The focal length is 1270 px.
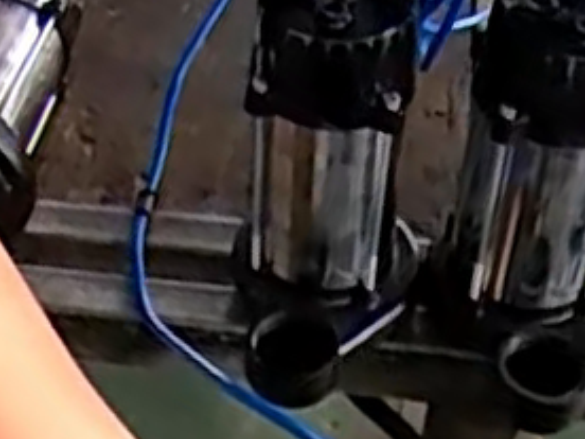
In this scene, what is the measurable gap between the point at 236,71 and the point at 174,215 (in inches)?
5.92

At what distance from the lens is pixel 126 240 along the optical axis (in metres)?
0.868

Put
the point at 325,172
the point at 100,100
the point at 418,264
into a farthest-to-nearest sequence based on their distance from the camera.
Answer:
the point at 100,100, the point at 418,264, the point at 325,172

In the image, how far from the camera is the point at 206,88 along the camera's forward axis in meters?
0.972

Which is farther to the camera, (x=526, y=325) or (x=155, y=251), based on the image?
(x=155, y=251)

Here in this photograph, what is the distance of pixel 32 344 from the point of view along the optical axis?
476 millimetres

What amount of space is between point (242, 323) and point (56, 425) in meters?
0.341

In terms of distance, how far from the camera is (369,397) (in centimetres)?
86.0

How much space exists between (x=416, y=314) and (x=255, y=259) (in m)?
0.115

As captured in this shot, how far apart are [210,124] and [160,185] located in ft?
0.234

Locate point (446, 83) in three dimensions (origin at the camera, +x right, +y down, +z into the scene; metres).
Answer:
(0.118, -0.105, 0.978)

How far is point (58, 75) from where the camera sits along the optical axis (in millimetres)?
932

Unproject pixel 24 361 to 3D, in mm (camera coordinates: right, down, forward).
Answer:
(-99, 52, 468)

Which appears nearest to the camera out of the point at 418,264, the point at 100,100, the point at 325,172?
the point at 325,172

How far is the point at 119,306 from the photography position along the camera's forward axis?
32.45 inches

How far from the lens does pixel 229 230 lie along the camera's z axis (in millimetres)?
863

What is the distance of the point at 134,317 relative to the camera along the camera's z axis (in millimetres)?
823

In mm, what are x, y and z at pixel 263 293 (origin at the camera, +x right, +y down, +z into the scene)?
(-18, 46, 797)

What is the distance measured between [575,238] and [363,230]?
14.4 cm

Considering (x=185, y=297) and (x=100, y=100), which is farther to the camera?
(x=100, y=100)

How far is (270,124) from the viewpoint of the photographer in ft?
2.311

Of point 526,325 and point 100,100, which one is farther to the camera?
point 100,100

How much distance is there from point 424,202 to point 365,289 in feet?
0.490
